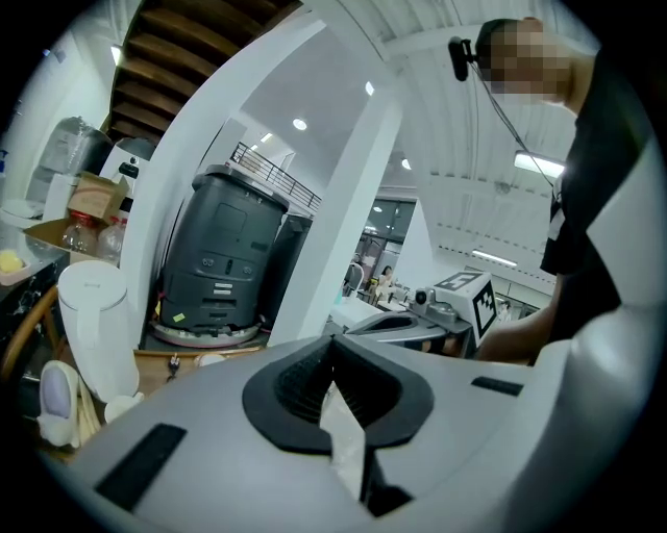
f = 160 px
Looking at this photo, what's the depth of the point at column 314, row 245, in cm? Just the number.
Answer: 91
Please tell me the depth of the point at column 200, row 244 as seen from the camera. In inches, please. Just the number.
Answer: 25
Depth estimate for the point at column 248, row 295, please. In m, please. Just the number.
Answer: 0.91
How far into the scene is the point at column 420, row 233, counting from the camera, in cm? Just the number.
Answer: 540
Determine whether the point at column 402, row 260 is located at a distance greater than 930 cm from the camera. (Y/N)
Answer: N
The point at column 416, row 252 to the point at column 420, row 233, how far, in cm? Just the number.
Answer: 75
